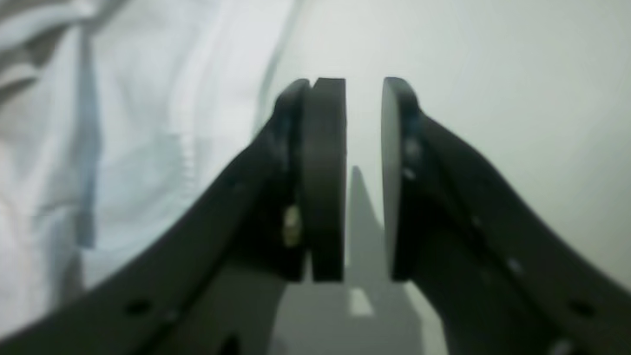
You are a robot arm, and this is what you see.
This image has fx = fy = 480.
depth of the spot at column 95, row 15
(a) 3.7 inches
(b) 6.8 inches
(c) 2.0 inches
b
Give me the range from the camera to the spot at column 279, row 26.
(a) 6.9 inches
(b) 3.9 inches
a
Between the spot at column 24, row 182 and the spot at column 279, row 26, how far is it?
(a) 1.8 inches
(b) 3.8 inches
(c) 7.9 inches
(d) 16.6 inches
b
